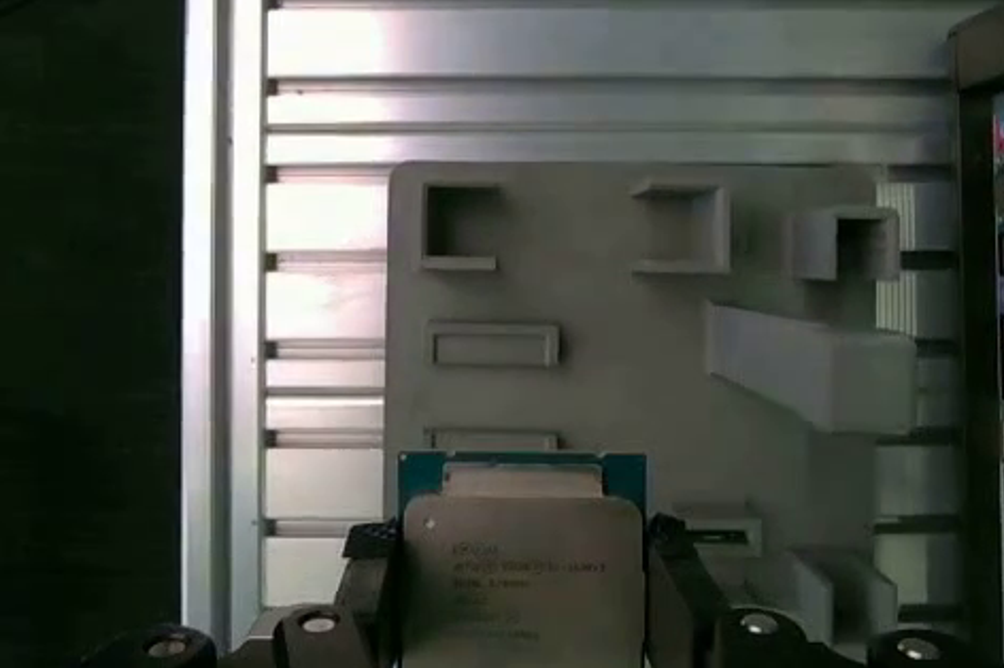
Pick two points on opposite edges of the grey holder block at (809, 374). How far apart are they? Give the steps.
True size ≈ 2.9 cm
Edge pixels: (802, 418), (818, 324)
Size in the image = √((818 − 802)² + (418 − 324)²) = 95 px
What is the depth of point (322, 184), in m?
0.384
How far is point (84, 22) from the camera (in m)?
1.235
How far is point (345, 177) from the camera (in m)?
0.386
